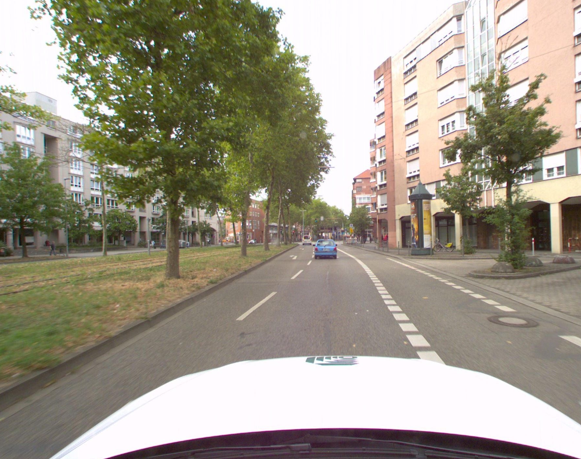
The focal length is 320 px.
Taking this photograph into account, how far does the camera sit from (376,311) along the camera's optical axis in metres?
6.19

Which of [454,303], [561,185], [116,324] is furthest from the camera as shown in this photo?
[561,185]

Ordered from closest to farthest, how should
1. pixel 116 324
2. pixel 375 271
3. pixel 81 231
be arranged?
pixel 116 324, pixel 375 271, pixel 81 231

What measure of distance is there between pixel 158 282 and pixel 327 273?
6.31 m

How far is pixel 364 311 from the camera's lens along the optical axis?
624 cm

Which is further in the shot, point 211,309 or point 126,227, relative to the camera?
point 126,227

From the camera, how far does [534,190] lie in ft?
62.7

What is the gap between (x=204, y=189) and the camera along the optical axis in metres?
10.1

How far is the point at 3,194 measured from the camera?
97.8 ft

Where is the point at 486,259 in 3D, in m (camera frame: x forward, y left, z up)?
(16.55, -11.06, -1.67)

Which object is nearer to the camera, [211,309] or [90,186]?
[211,309]

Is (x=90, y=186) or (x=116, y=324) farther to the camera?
(x=90, y=186)

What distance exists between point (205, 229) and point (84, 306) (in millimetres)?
77013

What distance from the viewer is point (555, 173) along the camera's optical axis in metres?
18.1

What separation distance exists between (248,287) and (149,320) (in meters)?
4.26

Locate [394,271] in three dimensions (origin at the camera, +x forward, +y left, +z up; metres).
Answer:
(13.24, -4.59, -1.81)

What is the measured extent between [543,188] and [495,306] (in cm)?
1765

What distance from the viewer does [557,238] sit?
700 inches

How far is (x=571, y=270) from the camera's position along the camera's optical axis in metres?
10.7

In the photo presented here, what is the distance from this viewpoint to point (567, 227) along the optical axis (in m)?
19.3

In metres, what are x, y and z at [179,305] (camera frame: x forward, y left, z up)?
(7.02, 2.30, -1.60)

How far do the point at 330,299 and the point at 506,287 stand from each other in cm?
529

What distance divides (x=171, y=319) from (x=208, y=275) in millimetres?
5028
